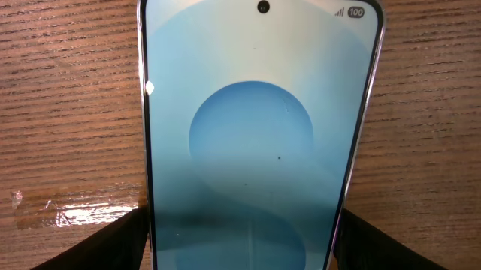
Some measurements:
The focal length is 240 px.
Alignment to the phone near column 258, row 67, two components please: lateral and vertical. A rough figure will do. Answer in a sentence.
Shift 6 millimeters right and 58 millimeters up.

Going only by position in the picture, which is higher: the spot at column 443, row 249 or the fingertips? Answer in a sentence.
The fingertips are higher in the picture.

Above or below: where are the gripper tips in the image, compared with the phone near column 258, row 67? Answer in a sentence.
The gripper tips appear below the phone near column 258, row 67 in the image.

